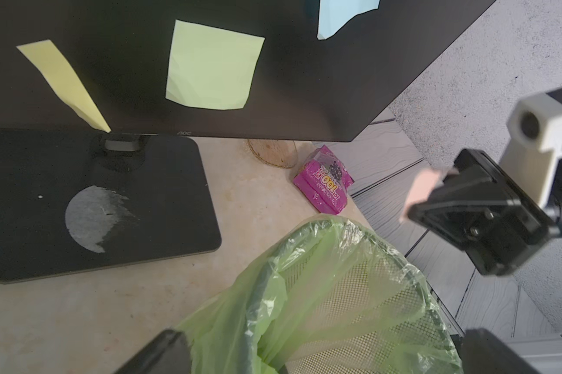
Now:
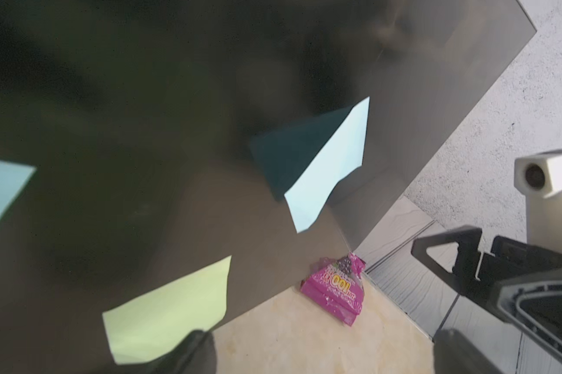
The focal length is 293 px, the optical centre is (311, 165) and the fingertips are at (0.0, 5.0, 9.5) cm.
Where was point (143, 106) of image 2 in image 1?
out of view
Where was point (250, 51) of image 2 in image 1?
out of view
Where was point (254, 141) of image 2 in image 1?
out of view
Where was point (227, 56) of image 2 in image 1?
out of view
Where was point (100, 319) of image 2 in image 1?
[173, 25]
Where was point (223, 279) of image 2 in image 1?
[253, 62]
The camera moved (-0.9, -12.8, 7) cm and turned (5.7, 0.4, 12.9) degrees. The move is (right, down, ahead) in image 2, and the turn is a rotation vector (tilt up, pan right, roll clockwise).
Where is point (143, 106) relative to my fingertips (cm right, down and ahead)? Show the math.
Same point in image 1: out of view, so can't triangulate
Estimated depth ≈ 9.2 cm
Right of the camera = (x − centre x) × depth ÷ focal length = (143 − 311) × 9.2 ÷ 293 = -5.3 cm
Down from the camera = (y − centre y) × depth ÷ focal length = (106 − 165) × 9.2 ÷ 293 = -1.9 cm
From the fingertips = (right, down, depth) − fingertips = (-5.3, -1.9, 9.2) − (0.0, 5.0, 9.5) = (-5.3, -6.9, -0.3) cm
Between the fingers? no
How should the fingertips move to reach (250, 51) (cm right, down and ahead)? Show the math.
Same point in image 1: out of view, so can't triangulate
Estimated depth ≈ 10.3 cm
Right of the camera ≈ -2.2 cm
Down from the camera ≈ -3.8 cm
From the fingertips = (right, down, depth) − fingertips = (-2.2, -3.8, 10.3) − (0.0, 5.0, 9.5) = (-2.2, -8.8, 0.8) cm
Between the fingers? no
